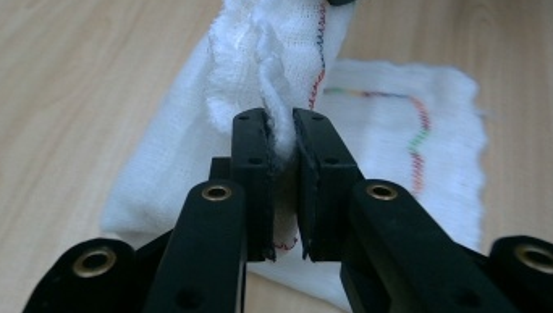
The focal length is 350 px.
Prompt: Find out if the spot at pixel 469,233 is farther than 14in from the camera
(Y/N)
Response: N.

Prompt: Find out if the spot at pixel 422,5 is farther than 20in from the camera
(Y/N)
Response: N.

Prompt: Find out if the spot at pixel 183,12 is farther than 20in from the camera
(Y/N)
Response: N.

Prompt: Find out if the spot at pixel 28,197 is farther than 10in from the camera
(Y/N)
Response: N.

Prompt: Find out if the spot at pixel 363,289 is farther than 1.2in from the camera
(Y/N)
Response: Y.

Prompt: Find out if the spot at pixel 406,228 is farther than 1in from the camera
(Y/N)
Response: Y.

